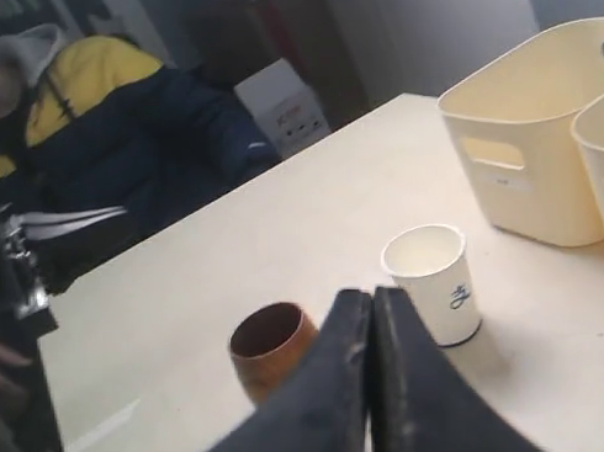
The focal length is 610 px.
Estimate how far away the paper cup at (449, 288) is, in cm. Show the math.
Physical size ≈ 10.3 cm
Edges: (407, 229), (478, 328)
Size in the image = √((478 - 407)² + (328 - 229)²) = 122 px
Distance = focal length · physical size / size in the image = 610 · 10.3 / 122 = 51.5 cm
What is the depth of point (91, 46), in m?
1.206
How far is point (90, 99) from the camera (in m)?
1.168
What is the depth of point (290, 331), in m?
0.522
